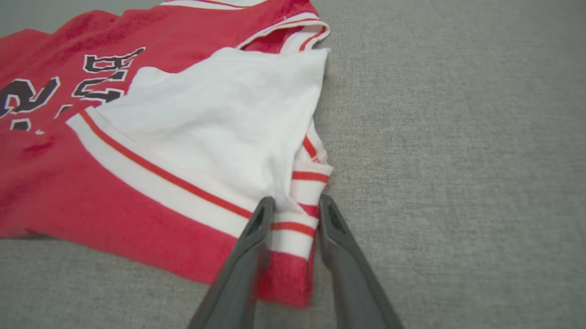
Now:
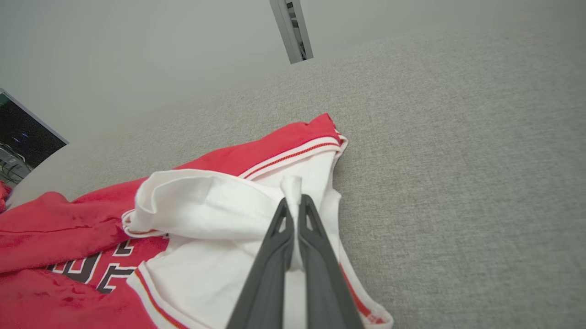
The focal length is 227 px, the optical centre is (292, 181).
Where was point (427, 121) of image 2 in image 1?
[430, 58]
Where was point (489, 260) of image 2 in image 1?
[483, 217]
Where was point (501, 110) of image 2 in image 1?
[513, 59]
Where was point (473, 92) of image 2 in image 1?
[484, 37]
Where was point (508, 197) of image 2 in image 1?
[513, 149]
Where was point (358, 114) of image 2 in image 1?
[350, 40]
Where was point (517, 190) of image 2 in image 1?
[523, 143]
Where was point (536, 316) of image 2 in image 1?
[531, 287]
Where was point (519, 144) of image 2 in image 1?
[529, 95]
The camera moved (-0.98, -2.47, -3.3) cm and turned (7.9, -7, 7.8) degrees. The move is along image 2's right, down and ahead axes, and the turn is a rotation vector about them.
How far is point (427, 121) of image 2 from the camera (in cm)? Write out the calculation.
Same point in image 1: (430, 58)
Lens distortion: small
Without the rotation = (430, 58) rotated by (-7.9, 7, -7.8) degrees = (443, 69)
Parallax in y = 69 - 121 = -52 px
Pixels from centre = 69 - 181 = -112 px
Depth = (focal length * move down - pixels from centre * move ahead) / parallax = (227 * (-2.47) - (-112) * (-3.3)) / (-52) = (-560.69 - 369.6) / (-52) = -930.29 / (-52) = 17.9 cm
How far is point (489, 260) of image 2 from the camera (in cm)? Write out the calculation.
Same point in image 1: (483, 217)
Lens distortion: too large to triangulate
Depth: about 10.9 cm
